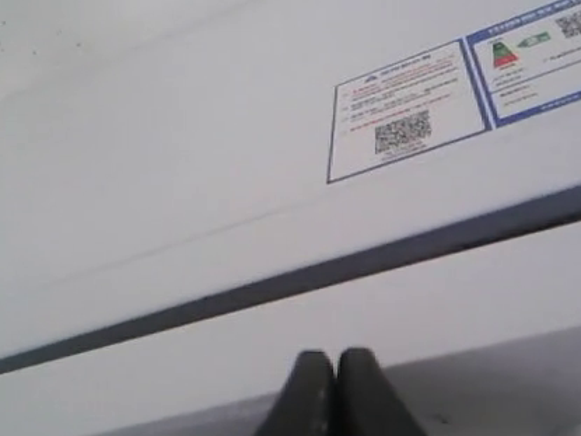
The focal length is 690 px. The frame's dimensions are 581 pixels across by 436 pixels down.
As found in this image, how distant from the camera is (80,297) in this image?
191mm

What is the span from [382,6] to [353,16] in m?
0.013

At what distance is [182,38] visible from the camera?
41.5cm

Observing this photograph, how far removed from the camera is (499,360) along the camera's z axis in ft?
0.382

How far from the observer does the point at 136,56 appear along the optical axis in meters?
0.432

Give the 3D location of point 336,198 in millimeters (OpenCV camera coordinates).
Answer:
(12, -5, 172)

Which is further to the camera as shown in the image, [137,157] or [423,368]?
[137,157]

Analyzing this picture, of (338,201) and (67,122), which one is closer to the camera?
(338,201)

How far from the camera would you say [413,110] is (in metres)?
0.194

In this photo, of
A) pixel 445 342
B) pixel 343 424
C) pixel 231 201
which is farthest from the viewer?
pixel 231 201

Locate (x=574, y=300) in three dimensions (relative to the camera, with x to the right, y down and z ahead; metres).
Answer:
(0.048, 0.014, 0.113)

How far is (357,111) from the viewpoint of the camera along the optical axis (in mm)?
210

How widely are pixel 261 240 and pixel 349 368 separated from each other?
7.0cm

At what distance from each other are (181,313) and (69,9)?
0.356 metres

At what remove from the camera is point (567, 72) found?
17.1 centimetres

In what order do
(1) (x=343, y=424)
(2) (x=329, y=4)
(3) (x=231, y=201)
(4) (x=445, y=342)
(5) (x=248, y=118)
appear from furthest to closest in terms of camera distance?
(2) (x=329, y=4)
(5) (x=248, y=118)
(3) (x=231, y=201)
(4) (x=445, y=342)
(1) (x=343, y=424)

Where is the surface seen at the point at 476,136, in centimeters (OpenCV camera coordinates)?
(4.5, -2.0, 16.6)

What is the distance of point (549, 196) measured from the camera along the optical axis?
13.6 cm

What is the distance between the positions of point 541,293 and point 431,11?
16.3 centimetres

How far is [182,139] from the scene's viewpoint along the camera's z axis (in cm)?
26.1

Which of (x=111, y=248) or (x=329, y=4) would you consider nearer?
(x=111, y=248)

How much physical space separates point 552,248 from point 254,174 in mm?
103

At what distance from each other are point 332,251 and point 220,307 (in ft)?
0.101
